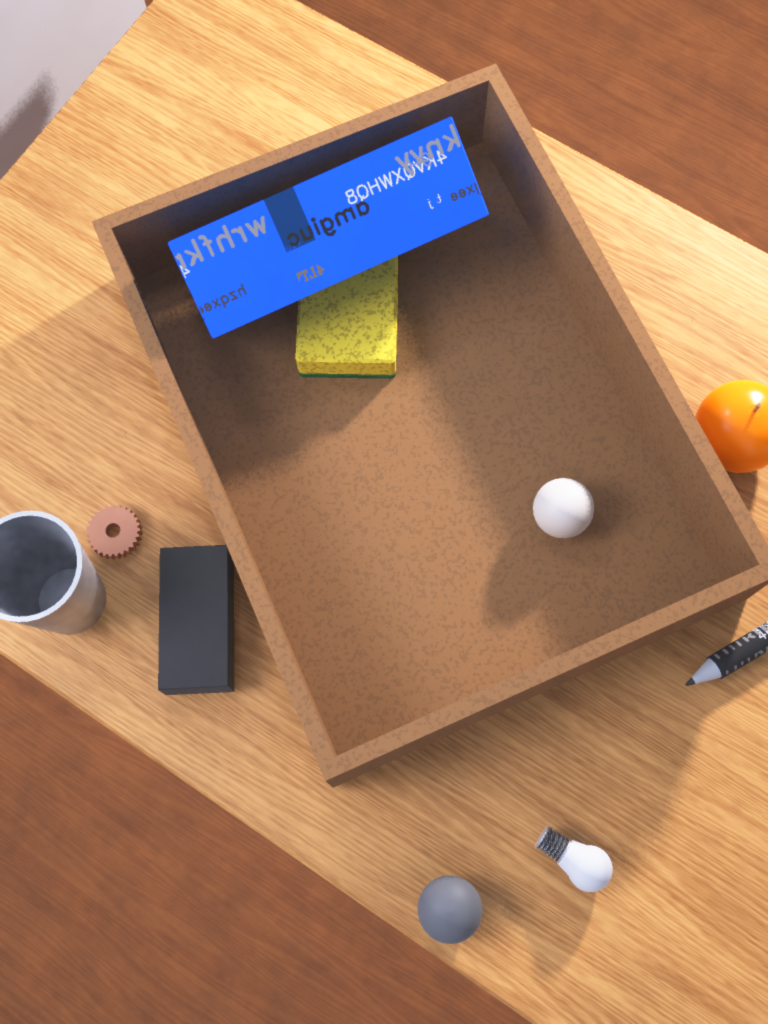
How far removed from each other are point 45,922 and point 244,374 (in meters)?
0.989

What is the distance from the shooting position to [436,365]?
79.9 centimetres

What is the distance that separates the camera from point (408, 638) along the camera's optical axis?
743 mm

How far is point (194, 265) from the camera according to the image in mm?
711

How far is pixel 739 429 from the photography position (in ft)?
2.386

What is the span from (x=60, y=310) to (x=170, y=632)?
0.263m

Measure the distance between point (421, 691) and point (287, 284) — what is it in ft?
0.908

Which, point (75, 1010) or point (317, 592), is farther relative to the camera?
point (75, 1010)

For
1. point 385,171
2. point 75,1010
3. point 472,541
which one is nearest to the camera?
point 385,171

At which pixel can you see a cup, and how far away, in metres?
[47,575], 0.754 metres

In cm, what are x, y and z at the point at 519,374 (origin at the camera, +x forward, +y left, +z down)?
(79.6, -9.6, -9.7)

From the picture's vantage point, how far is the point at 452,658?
2.425 ft

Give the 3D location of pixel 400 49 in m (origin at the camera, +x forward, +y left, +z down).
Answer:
(1.856, -0.027, -0.762)

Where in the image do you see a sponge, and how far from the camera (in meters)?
(351,326), 0.777 meters

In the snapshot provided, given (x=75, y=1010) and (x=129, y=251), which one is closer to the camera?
(x=129, y=251)

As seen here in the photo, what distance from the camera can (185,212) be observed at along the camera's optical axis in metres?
0.773

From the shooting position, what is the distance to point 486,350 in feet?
2.630

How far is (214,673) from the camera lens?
0.716 metres

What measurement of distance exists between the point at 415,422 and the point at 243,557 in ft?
0.566
